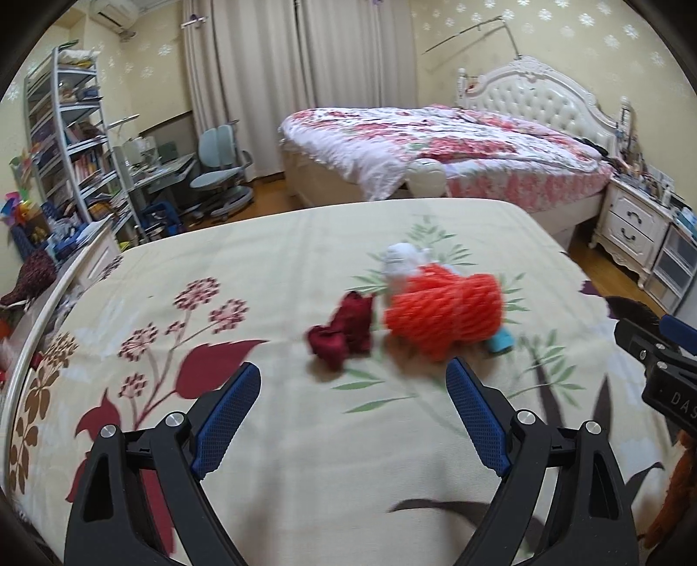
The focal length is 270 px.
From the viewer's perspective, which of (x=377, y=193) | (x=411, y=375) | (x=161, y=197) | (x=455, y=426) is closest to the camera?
(x=455, y=426)

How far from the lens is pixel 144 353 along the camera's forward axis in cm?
19.6

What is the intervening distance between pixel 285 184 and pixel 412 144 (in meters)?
2.120

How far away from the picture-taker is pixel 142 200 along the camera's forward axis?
145.3 centimetres

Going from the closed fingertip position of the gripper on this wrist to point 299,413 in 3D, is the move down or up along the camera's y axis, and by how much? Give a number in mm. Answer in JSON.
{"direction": "down", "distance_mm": 41}

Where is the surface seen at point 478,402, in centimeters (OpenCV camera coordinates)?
(4.5, 3.8, 8.0)

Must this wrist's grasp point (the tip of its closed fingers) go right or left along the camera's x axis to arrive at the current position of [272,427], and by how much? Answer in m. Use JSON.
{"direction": "left", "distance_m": 0.048}

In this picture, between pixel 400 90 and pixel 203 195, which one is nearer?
pixel 203 195

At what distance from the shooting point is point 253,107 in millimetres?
2052

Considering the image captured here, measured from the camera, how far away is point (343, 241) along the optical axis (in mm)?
301

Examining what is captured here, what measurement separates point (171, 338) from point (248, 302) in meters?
0.086

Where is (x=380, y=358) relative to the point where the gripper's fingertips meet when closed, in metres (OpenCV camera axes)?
(0.021, 0.010, 0.050)

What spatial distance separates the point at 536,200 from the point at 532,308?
0.871 meters

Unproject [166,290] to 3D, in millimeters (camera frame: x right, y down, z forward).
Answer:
(-223, -2, 270)

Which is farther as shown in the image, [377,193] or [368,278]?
[377,193]

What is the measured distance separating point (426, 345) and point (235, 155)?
2491mm

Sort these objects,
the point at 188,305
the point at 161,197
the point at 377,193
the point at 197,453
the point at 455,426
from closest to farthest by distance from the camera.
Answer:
1. the point at 197,453
2. the point at 455,426
3. the point at 188,305
4. the point at 377,193
5. the point at 161,197

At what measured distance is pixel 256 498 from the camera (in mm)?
111

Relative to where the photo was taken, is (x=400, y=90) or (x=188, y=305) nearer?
(x=188, y=305)

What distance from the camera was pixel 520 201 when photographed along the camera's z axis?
0.748 metres

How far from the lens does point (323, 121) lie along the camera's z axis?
147.1 centimetres

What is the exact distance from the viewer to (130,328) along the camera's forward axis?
0.738 feet

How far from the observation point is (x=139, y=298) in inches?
10.44

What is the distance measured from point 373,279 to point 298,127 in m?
1.578

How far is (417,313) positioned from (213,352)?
0.161m

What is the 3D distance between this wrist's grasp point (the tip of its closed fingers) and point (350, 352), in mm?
56

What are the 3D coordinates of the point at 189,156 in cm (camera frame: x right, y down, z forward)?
(-147.1, -124.4, 189.8)
